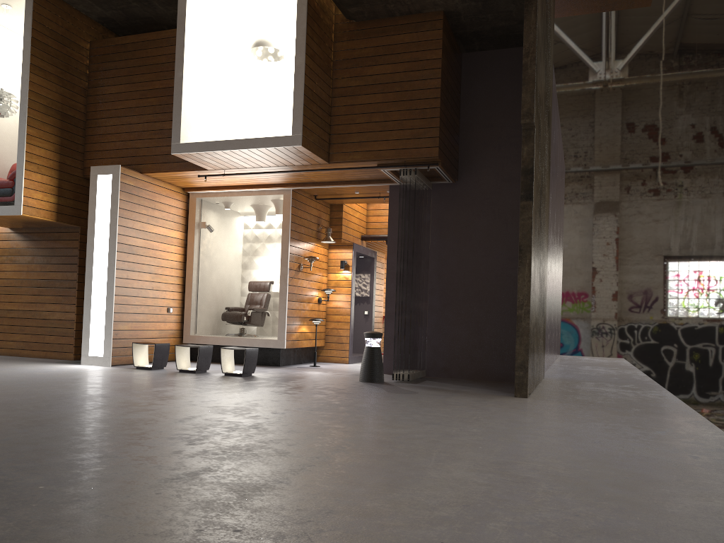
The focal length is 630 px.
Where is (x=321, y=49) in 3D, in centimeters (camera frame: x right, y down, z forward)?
(-56, -348, 862)

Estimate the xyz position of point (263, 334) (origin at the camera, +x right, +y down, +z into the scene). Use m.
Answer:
(-1.96, 0.62, 12.47)

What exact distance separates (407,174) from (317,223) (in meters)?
3.15

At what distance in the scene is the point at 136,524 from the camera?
2.48 m

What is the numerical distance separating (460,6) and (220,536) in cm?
791

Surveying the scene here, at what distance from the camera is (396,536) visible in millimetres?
2449

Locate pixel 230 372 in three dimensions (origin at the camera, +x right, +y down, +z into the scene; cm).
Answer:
(-185, 98, 881)

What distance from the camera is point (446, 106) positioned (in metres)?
8.82

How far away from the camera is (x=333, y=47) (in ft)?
29.6

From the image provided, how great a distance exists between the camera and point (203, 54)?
916 cm

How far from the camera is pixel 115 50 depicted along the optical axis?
10306mm

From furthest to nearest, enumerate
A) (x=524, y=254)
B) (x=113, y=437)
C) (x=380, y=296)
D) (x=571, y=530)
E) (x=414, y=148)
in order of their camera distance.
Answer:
(x=380, y=296) → (x=414, y=148) → (x=524, y=254) → (x=113, y=437) → (x=571, y=530)

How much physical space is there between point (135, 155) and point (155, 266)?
1816mm

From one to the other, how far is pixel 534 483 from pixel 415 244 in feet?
18.8

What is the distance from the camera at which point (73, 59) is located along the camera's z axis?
10174 mm

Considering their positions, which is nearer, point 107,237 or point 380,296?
point 107,237

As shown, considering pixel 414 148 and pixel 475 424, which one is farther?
pixel 414 148

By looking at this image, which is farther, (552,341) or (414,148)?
(552,341)

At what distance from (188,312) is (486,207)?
5.46 metres

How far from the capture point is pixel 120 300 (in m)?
9.67

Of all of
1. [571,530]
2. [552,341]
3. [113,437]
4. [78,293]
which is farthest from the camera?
[552,341]

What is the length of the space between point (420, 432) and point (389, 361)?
17.1ft

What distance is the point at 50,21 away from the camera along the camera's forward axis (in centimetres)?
973
